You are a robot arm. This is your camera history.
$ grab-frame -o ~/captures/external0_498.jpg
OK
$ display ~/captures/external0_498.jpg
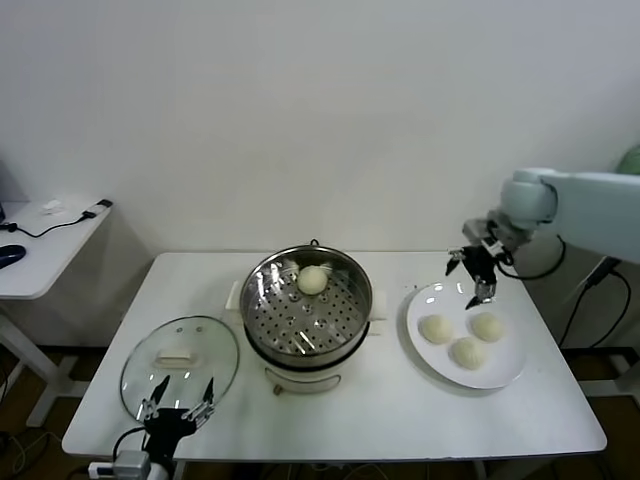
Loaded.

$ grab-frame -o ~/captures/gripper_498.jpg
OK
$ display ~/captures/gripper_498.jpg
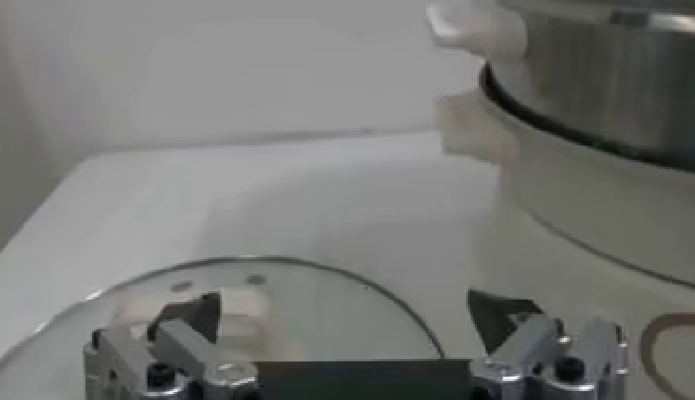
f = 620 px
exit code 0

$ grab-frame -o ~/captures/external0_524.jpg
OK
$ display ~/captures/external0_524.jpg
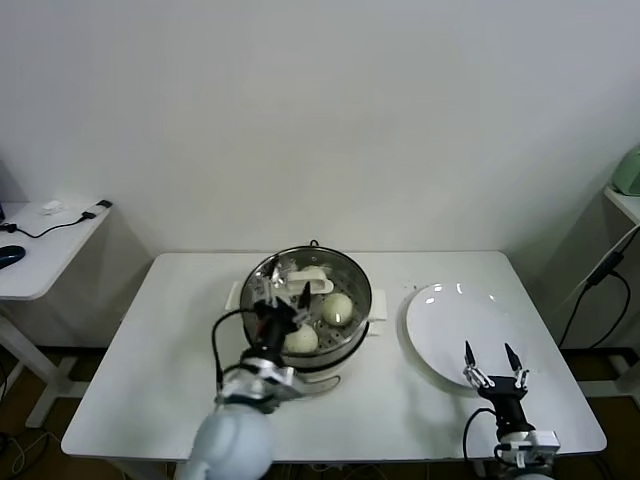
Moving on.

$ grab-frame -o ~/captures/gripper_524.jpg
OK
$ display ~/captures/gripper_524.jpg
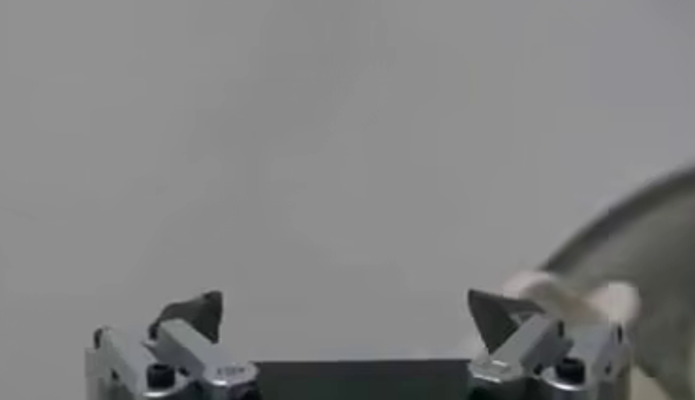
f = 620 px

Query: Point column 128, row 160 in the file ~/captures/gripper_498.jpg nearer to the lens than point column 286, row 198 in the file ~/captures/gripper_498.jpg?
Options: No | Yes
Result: No
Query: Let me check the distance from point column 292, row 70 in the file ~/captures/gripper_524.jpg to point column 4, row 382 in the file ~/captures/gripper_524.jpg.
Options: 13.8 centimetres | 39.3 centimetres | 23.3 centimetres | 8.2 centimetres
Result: 39.3 centimetres
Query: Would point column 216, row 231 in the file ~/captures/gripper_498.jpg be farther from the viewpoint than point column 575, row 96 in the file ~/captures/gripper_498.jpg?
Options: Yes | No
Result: Yes
